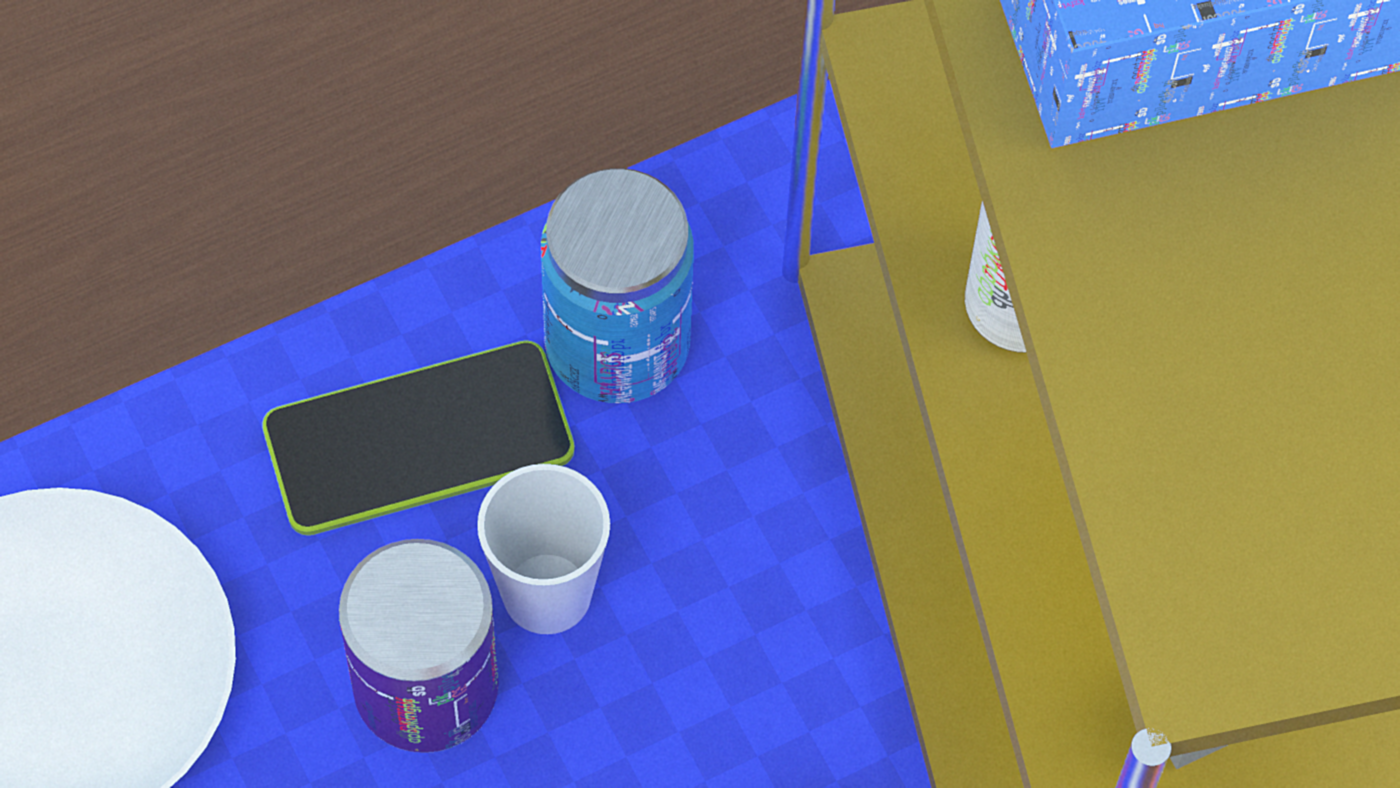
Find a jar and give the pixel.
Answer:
[617, 285]

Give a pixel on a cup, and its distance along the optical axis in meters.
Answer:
[544, 544], 1.887 meters

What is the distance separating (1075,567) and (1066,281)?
0.248 metres

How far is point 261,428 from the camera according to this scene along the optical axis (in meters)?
1.929

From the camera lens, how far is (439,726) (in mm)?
1817

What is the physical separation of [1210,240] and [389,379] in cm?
63.6

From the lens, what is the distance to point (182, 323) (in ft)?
9.044

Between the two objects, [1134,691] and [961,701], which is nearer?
[1134,691]

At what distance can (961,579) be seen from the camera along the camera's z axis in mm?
1882

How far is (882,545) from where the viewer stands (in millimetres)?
1889

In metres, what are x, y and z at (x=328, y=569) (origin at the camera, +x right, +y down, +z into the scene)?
(-0.193, 0.091, 1.895)

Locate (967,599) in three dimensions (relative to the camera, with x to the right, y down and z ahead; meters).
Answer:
(0.137, 0.105, 1.877)

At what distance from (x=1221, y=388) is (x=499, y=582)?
543 millimetres

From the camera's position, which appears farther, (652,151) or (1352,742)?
(652,151)

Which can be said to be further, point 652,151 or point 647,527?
point 652,151

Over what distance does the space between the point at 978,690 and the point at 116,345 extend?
1080 mm

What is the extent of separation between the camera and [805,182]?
1.871 m

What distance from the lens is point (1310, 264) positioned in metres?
1.409

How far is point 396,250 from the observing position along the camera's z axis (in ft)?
9.144
